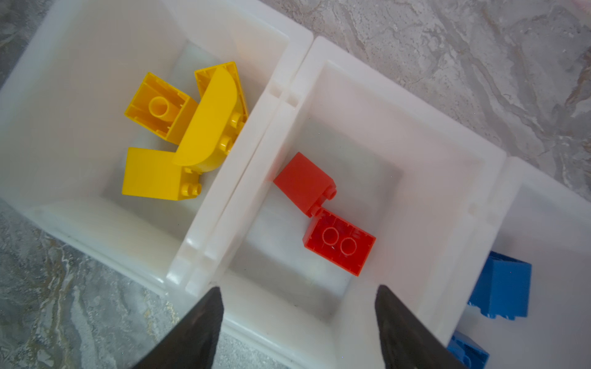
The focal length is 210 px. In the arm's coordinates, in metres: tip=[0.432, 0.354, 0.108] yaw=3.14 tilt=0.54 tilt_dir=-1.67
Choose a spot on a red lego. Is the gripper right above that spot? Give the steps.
Red lego: pixel (333, 237)
Spot straight below the gripper: (289, 249)
Gap right in the picture ≈ 0.034 m
Gap up in the picture ≈ 0.013 m
Picture right, in the arm's axes = (cos(yaw), sin(yaw)) = (cos(3.14), sin(3.14)) = (-1.000, 0.002)
Picture up, in the arm's axes = (-sin(yaw), cos(yaw)) = (-0.002, -1.000)
Move = gap right × picture right + gap up × picture up = 0.034 × (-1.000, 0.002) + 0.013 × (-0.002, -1.000) = (-0.034, -0.013) m
Goal = tip + move = (0.432, 0.354) + (-0.034, -0.013) = (0.398, 0.341) m
Distance to move = √((-0.034)² + (-0.013)²) = 0.036 m
Lined up (within 0.02 m)? 0.036 ≥ 0.02, so no
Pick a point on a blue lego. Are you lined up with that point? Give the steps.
Blue lego: pixel (501, 290)
Spot straight below the gripper: (289, 249)
Gap right in the picture ≈ 0.158 m
Gap up in the picture ≈ -0.023 m
Picture right, in the arm's axes = (cos(yaw), sin(yaw)) = (cos(3.14), sin(3.14)) = (-1.000, 0.002)
Picture up, in the arm's axes = (-sin(yaw), cos(yaw)) = (-0.002, -1.000)
Move = gap right × picture right + gap up × picture up = 0.158 × (-1.000, 0.002) + (-0.023) × (-0.002, -1.000) = (-0.158, 0.023) m
Goal = tip + move = (0.432, 0.354) + (-0.158, 0.023) = (0.274, 0.377) m
Distance to move = √((-0.158)² + 0.023²) = 0.160 m
Lined up (within 0.02 m)? 0.160 ≥ 0.02, so no
